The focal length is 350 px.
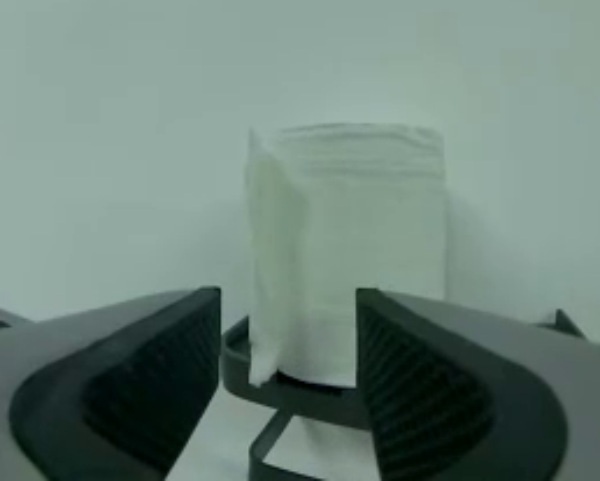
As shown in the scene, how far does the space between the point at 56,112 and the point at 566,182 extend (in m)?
0.461

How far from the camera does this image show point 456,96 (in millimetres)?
193

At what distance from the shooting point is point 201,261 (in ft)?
0.906

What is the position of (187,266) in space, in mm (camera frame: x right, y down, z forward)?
(-89, 23, 281)

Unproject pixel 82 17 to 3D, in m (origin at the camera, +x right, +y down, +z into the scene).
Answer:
(-0.245, -0.230, 0.291)

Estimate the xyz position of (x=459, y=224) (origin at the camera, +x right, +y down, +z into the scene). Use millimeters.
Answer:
(96, -6, 209)

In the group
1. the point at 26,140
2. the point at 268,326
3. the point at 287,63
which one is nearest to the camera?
the point at 268,326

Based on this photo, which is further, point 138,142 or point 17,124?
point 17,124

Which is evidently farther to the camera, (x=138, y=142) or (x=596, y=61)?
(x=138, y=142)

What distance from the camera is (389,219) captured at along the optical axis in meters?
0.137

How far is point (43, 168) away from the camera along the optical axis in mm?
338

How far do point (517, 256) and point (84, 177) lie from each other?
0.366 meters

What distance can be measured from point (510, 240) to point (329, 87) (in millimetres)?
151

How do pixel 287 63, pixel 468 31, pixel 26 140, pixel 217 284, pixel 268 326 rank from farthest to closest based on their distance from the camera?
pixel 26 140, pixel 217 284, pixel 287 63, pixel 468 31, pixel 268 326

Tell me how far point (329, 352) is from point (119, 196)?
246mm

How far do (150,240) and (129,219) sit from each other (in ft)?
0.099

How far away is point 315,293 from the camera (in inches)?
5.60

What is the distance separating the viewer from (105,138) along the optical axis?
0.296 m

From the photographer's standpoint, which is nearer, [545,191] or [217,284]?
[545,191]

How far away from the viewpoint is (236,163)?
252mm

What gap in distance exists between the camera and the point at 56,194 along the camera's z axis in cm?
33.3

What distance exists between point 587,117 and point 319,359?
19.9 centimetres

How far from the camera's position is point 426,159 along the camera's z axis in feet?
0.441
